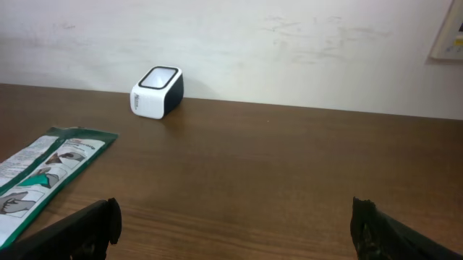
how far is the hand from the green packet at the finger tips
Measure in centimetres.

38.0 cm

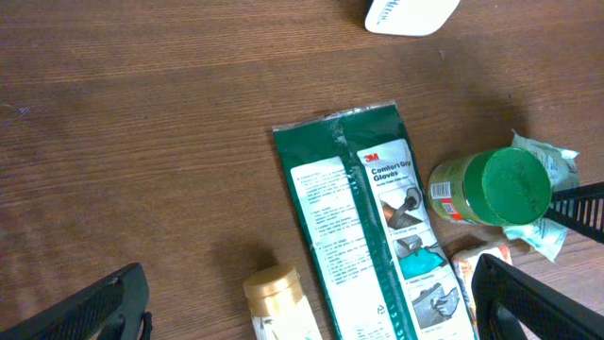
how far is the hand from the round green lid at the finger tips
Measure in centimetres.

23.3 cm

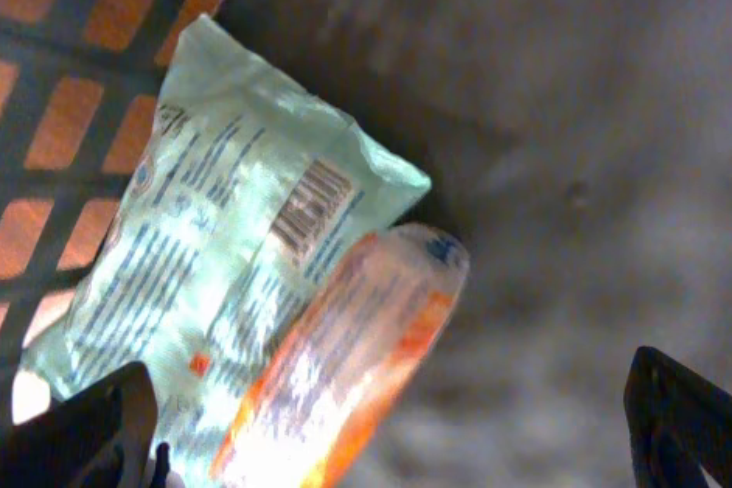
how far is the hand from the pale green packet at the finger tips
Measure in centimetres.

6.4 cm

